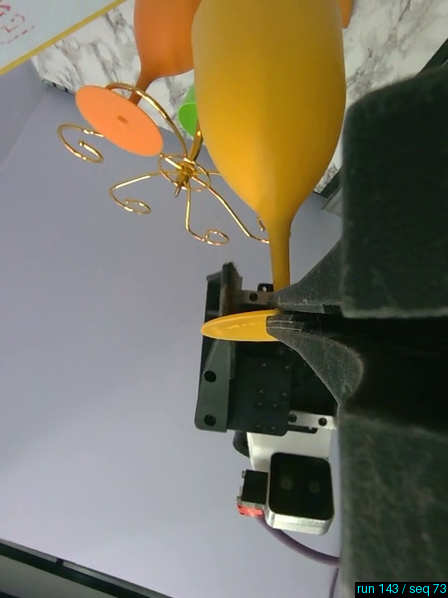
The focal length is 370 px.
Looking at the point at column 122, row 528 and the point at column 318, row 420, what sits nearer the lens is the point at column 318, row 420.
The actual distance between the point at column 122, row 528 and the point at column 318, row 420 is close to 25.8 inches.
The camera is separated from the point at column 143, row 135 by 11.9 inches.
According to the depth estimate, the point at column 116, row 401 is 29.9 inches from the camera.
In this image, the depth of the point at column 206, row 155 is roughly 34.9 inches.
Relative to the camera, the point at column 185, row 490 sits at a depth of 29.2 inches.
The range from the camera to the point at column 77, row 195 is 33.2 inches.
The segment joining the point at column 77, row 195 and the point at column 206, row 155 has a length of 12.5 inches.
